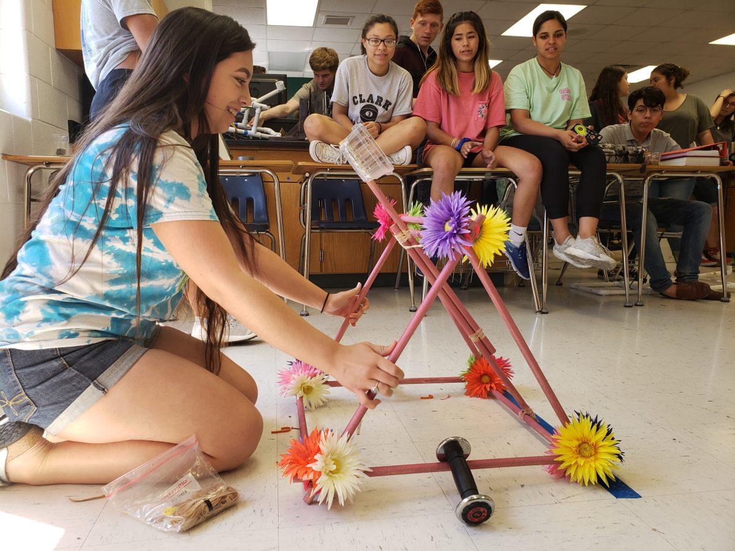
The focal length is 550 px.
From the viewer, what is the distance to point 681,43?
7.90 meters

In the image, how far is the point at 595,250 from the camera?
7.94 ft

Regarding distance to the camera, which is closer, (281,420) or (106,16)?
(281,420)

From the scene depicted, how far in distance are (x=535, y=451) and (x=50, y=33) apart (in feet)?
10.9

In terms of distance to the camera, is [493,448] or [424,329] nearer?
[493,448]

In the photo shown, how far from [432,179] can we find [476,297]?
840 mm

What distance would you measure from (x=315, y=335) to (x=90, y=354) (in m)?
0.40

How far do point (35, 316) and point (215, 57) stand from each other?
52 cm

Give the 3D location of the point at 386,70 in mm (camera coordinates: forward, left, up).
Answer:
(2861, -98, 1074)

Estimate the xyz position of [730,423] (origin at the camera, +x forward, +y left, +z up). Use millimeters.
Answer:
(1297, -860, -351)

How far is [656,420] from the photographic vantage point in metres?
1.31

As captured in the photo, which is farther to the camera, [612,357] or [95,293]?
[612,357]

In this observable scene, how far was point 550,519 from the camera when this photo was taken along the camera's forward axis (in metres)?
0.90

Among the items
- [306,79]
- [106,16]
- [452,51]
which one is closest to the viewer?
[106,16]

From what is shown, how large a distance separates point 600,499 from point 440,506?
0.28 m

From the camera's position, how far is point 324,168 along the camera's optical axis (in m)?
2.56

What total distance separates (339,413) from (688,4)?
24.1 ft

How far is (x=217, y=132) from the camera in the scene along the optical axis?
3.37 feet

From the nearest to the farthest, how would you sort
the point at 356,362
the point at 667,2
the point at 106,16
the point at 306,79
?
the point at 356,362 < the point at 106,16 < the point at 667,2 < the point at 306,79

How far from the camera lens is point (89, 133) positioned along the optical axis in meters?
0.96

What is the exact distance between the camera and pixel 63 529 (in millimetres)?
867

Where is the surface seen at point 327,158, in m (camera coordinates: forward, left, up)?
(2.59, 0.19, 0.55)

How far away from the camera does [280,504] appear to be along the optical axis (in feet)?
3.11
